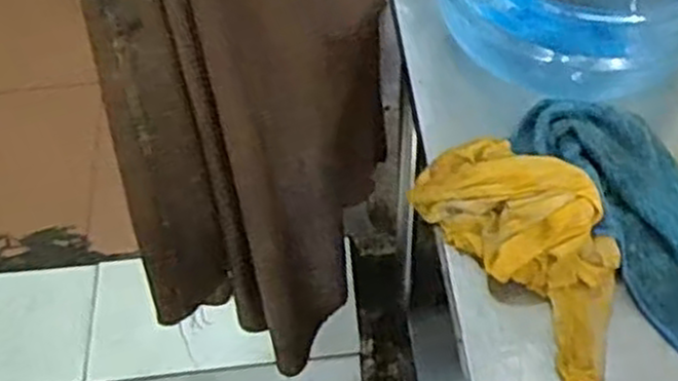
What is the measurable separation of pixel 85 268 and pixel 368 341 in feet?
1.604

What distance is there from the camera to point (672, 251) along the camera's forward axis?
2.087ft

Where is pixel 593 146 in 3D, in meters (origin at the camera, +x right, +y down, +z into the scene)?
(0.212, -0.037, 0.666)

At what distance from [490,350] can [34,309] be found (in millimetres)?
809

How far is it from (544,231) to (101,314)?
834 mm

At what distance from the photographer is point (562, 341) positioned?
24.08 inches

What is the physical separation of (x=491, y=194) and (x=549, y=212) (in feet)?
0.187

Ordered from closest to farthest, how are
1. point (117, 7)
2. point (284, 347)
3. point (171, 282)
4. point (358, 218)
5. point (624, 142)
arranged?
1. point (117, 7)
2. point (624, 142)
3. point (171, 282)
4. point (284, 347)
5. point (358, 218)

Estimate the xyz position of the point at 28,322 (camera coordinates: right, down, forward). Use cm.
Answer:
(-43.4, 18.4, 119.8)

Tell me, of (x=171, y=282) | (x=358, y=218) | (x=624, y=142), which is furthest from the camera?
(x=358, y=218)

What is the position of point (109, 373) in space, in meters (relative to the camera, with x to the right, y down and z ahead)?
(-0.329, 0.263, 1.228)

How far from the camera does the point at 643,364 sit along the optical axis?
0.600m

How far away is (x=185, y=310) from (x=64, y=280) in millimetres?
379

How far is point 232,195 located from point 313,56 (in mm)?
159

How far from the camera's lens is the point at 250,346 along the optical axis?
105.8 cm

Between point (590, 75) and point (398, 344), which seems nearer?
point (590, 75)

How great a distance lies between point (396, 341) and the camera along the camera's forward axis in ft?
4.793

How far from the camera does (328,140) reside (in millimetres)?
908

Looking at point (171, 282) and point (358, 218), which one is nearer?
point (171, 282)

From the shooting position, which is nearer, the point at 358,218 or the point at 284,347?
the point at 284,347

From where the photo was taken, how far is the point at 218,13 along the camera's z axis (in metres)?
0.612

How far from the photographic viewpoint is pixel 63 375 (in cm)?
118.0

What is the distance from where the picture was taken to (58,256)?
1385mm
